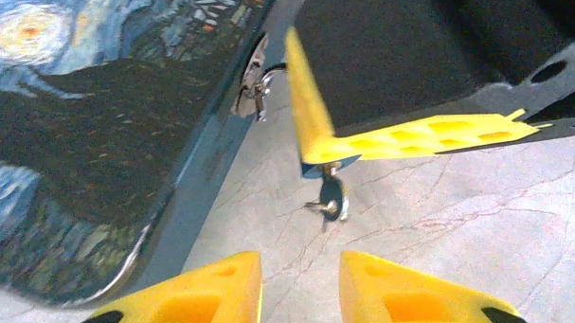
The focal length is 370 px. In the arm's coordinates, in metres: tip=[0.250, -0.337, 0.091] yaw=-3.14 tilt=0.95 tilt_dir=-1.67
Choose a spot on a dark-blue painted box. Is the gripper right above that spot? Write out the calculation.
Dark-blue painted box: at (114, 93)
Going straight down, the gripper lands at: (275, 294)
Gap right in the image ~ -0.053 m
Gap up in the image ~ 0.047 m
Image right, in the arm's axes = (cos(yaw), sin(yaw)) = (cos(-3.14), sin(-3.14)) = (-1.000, -0.002)
Image up, in the arm's axes = (-sin(yaw), cos(yaw)) = (0.002, -1.000)
Move = gap right * image right + gap up * image up = -0.053 * (-1.000, -0.002) + 0.047 * (0.002, -1.000) = (0.053, -0.047) m
Goal = tip + move = (0.250, -0.337) + (0.053, -0.047) = (0.303, -0.384) m
Distance to move = sqrt(0.053**2 + (-0.047)**2) = 0.071 m
Lined up (within 0.02 m)? 0.071 >= 0.02, so no
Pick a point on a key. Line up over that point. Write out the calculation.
Key: at (331, 199)
Going straight down, the gripper lands at: (275, 294)
Gap right in the image ~ 0.012 m
Gap up in the image ~ 0.024 m
Image right, in the arm's axes = (cos(yaw), sin(yaw)) = (cos(-3.14), sin(-3.14)) = (-1.000, -0.002)
Image up, in the arm's axes = (-sin(yaw), cos(yaw)) = (0.002, -1.000)
Move = gap right * image right + gap up * image up = 0.012 * (-1.000, -0.002) + 0.024 * (0.002, -1.000) = (-0.012, -0.024) m
Goal = tip + move = (0.250, -0.337) + (-0.012, -0.024) = (0.238, -0.361) m
Distance to move = sqrt((-0.012)**2 + (-0.024)**2) = 0.027 m
Lined up already (within 0.02 m)? 0.027 >= 0.02, so no
